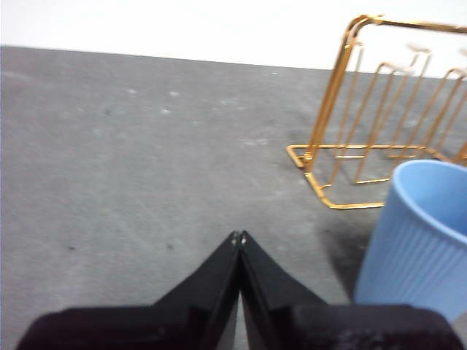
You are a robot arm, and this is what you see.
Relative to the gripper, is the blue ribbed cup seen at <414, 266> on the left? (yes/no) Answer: no
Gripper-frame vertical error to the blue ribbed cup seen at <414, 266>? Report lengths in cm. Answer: down by 4.4
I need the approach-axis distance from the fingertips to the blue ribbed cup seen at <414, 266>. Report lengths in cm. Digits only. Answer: 4.6
